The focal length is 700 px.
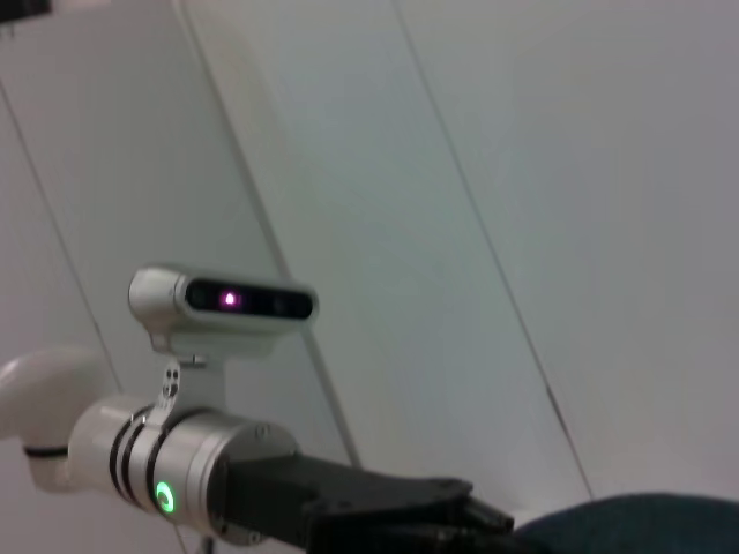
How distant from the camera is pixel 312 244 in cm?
106.3

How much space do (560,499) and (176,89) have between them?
0.962 m

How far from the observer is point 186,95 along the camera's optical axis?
1.267 m

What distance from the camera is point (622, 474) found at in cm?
58.4

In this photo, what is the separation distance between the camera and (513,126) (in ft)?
1.783

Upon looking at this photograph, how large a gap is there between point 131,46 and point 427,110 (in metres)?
0.809

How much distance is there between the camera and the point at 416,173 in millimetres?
700

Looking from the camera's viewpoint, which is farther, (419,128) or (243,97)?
(243,97)

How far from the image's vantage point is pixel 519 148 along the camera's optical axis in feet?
1.793

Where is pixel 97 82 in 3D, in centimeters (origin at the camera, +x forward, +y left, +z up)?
(122.3, 48.5, 34.2)

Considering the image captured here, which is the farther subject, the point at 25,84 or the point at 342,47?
the point at 25,84

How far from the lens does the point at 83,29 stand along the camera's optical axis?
3.991 ft

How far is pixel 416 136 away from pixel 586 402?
28.9 centimetres

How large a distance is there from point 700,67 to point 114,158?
106.1 centimetres

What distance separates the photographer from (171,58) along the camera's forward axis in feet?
4.132

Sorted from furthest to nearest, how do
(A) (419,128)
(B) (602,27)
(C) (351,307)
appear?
(C) (351,307) → (A) (419,128) → (B) (602,27)

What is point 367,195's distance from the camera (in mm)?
821

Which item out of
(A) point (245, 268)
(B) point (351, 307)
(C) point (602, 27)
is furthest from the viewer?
(A) point (245, 268)

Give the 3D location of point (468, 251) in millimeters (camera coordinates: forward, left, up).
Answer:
(671, -87, 27)

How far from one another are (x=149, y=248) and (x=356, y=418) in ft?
1.563

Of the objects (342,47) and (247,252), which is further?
(247,252)

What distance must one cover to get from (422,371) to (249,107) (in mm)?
492

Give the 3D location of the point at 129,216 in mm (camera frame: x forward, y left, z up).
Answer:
(1243, 437, 112)
